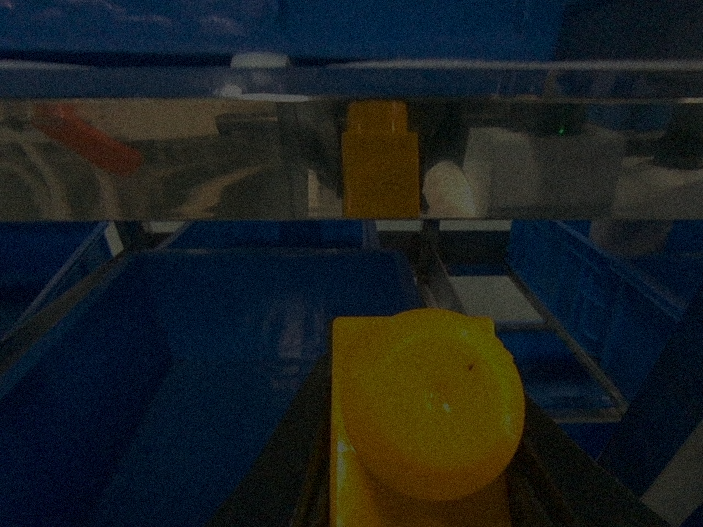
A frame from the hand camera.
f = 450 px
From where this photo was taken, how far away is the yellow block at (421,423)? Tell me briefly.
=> Maybe 67 millimetres.
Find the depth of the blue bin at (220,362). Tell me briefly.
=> Around 632 millimetres.
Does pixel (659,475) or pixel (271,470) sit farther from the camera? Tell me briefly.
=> Pixel (659,475), I'd say.
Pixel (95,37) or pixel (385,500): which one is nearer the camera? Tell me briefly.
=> Pixel (385,500).
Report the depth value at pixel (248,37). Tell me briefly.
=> 173 millimetres from the camera.
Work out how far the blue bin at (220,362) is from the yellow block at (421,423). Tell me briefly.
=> roughly 612 millimetres
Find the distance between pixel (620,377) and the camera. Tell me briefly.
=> Close to 599 millimetres.
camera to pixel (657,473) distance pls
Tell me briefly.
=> Estimated at 238 millimetres.
